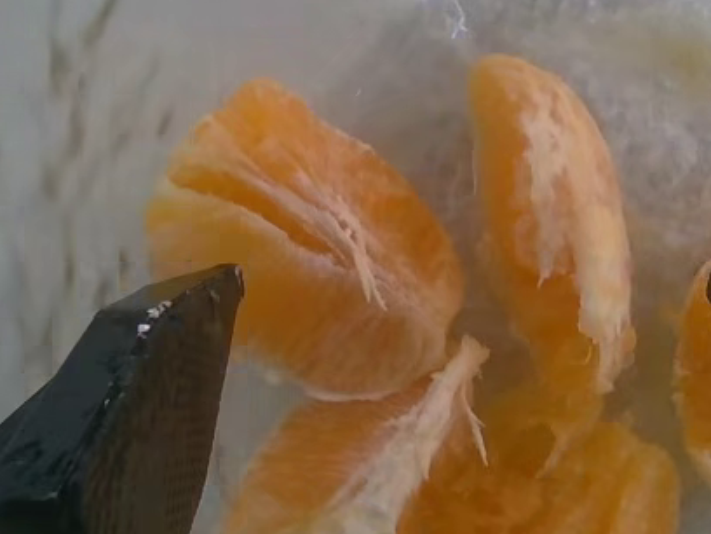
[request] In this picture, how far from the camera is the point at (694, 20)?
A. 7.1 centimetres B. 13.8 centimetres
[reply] B
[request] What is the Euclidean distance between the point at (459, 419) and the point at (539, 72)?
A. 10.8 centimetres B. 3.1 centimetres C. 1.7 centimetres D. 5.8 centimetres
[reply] D
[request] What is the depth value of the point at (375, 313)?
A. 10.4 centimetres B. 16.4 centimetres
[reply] A
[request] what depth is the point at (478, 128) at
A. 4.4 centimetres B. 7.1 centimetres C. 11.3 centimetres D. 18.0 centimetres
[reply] C
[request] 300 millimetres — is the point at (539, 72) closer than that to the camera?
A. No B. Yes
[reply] B
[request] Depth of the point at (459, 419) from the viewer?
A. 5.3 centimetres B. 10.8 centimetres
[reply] B
